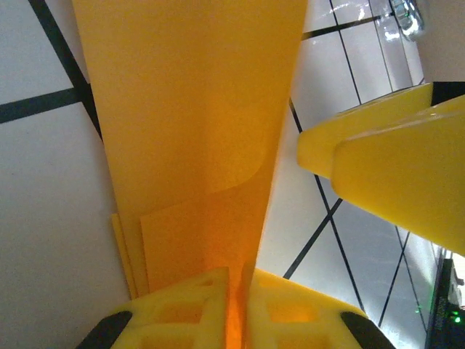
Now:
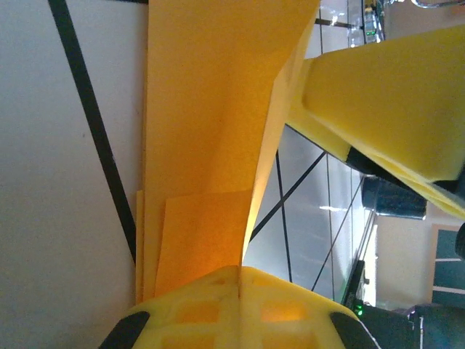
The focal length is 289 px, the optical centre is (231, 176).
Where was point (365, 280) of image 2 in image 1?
[457, 280]
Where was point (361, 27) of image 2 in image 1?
[391, 14]
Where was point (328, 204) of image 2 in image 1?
hidden
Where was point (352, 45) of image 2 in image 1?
[386, 34]
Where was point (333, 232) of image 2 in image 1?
[402, 232]
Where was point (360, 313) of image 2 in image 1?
[457, 319]
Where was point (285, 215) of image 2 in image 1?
[335, 226]
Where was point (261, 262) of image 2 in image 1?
[317, 277]
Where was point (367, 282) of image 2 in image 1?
[461, 283]
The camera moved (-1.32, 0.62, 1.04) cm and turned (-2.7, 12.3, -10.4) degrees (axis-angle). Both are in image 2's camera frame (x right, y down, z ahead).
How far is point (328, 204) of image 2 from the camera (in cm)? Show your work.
Same point in image 1: hidden, so can't triangulate
Depth: about 26.3 cm
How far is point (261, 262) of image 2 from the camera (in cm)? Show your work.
Same point in image 1: (317, 277)
Lens distortion: small
With the camera's turn undone = (317, 277) rotated by (2.7, -12.3, 10.4) degrees = (235, 267)
Shift in x = 235 - 261 = -26 px
Pixels from centre = 235 - 231 = 4 px
Depth = (focal length * move right - pixels from centre * move ahead) / shift = (289 * (-1.32) - 4 * 1.04) / (-26) = (-381.48 - 4.16) / (-26) = -385.64 / (-26) = 14.8 cm
